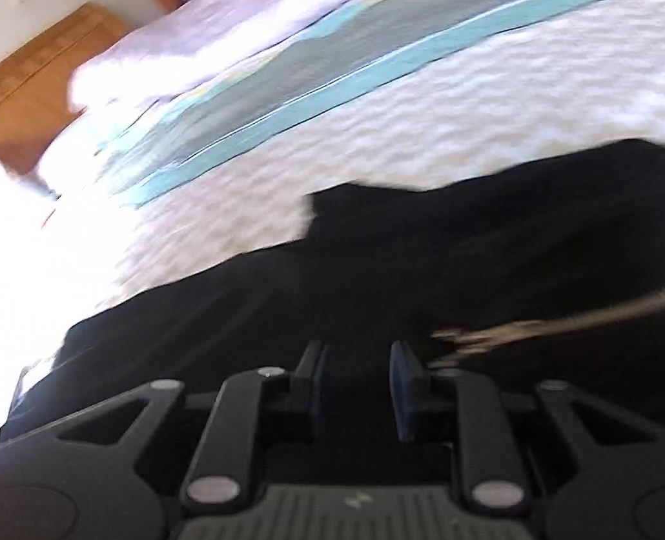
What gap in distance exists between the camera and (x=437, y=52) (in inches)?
20.90

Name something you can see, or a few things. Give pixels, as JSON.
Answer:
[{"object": "zipper", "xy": [657, 299]}]

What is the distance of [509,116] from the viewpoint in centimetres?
37.1

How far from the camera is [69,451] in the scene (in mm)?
63

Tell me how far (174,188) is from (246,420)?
2.256 feet

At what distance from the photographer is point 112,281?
0.599 metres

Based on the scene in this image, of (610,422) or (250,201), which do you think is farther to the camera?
(250,201)

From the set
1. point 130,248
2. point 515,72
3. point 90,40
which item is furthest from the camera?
point 90,40

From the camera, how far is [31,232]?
1063mm

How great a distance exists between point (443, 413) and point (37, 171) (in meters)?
1.487

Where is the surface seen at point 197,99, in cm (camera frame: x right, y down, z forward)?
(-30.0, -37.0, 98.3)

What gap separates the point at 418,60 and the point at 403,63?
0.024 metres

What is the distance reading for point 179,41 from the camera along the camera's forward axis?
1.342 m

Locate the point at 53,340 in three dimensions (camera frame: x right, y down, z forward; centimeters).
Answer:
(-39.0, 10.2, 58.9)

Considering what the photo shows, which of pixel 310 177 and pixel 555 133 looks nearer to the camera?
pixel 555 133

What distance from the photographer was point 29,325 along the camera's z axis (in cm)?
70.2

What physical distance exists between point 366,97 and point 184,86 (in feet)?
3.011

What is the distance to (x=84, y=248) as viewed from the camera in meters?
0.773
